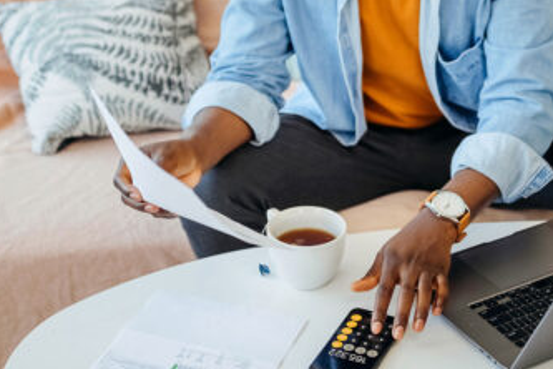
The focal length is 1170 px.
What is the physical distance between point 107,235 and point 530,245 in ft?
2.31

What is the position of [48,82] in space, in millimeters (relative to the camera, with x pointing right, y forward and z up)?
(-397, 2087, 180)

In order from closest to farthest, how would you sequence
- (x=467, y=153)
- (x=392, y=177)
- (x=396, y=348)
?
(x=396, y=348) → (x=467, y=153) → (x=392, y=177)

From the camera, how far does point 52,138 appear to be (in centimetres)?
205

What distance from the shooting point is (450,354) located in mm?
1254

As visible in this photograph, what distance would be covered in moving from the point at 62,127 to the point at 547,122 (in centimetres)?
88

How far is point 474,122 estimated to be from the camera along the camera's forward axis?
1795mm

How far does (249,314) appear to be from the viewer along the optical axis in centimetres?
134

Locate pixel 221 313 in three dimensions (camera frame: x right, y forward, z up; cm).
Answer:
(-6, 134, -14)

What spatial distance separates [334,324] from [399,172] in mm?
539

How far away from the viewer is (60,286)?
1838 mm

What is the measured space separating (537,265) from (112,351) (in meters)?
0.51

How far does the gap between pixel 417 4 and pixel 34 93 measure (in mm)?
763

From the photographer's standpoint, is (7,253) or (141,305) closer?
(141,305)

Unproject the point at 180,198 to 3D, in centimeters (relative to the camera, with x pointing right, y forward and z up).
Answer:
(-10, 127, -1)

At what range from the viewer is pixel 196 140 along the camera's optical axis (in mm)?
1609

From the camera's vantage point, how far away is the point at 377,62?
1.76 meters

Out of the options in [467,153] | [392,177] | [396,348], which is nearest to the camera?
[396,348]

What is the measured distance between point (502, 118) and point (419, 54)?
213mm

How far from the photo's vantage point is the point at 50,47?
213 cm

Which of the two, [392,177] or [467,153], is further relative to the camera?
[392,177]

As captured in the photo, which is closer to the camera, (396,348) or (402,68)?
(396,348)

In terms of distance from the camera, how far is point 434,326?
51.3 inches
